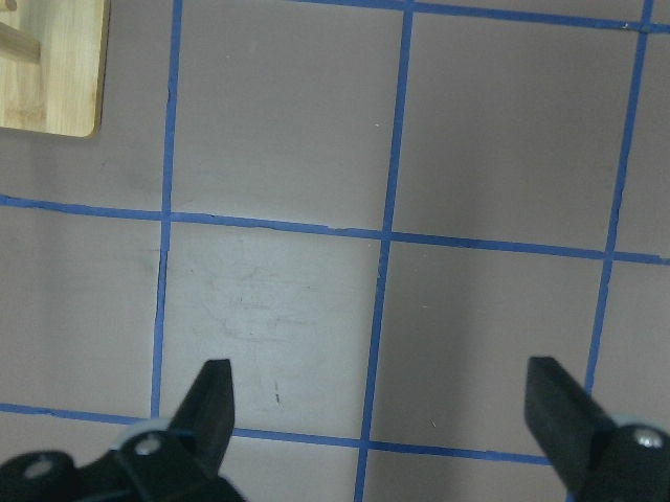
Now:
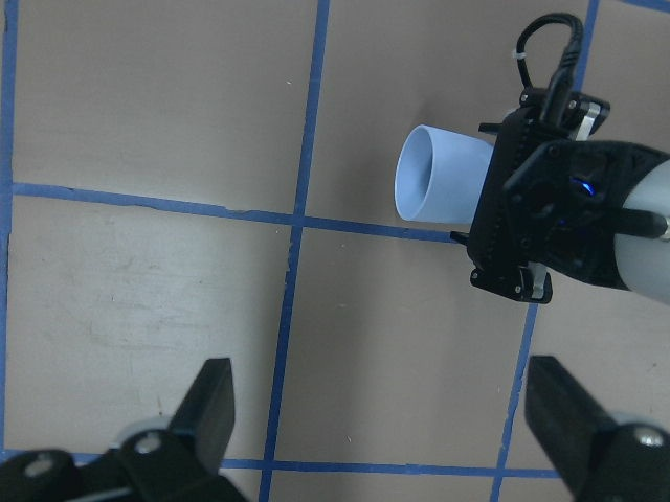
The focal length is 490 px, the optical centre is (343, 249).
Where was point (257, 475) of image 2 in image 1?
[354, 452]
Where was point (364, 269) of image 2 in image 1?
[443, 275]
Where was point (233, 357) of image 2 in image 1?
[335, 349]
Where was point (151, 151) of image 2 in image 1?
[271, 184]
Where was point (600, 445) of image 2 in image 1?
on the gripper
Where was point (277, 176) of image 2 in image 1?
[369, 199]
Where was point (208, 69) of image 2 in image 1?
[314, 119]
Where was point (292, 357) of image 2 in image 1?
[383, 350]
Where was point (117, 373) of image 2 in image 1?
[244, 361]
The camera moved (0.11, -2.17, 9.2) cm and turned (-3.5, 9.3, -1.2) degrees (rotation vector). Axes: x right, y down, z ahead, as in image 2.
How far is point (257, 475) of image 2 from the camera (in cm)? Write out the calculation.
In image 1: (354, 452)
Lens distortion: small
With the camera's turn undone = (354, 452) rotated by (3.5, -9.3, 1.2) degrees = (271, 419)
Parallax in y = 419 − 475 = -56 px
Pixels from centre = 419 − 249 = 170 px
Depth = (focal length × move down − pixels from centre × move ahead) ÷ parallax = (490 × (-2.17) − 170 × 9.2) ÷ (-56) = (-1063.3 − 1564) ÷ (-56) = -2627.3 ÷ (-56) = 46.9 cm
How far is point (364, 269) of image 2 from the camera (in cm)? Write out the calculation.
In image 1: (443, 275)
Lens distortion: small
With the camera's turn undone = (443, 275) rotated by (3.5, -9.3, 1.2) degrees = (362, 246)
Parallax in y = 246 − 269 = -23 px
Pixels from centre = 246 − 249 = -3 px
Depth = (focal length × move down − pixels from centre × move ahead) ÷ parallax = (490 × (-2.17) − (-3) × 9.2) ÷ (-23) = (-1063.3 − (-27.6)) ÷ (-23) = -1035.7 ÷ (-23) = 45.0 cm
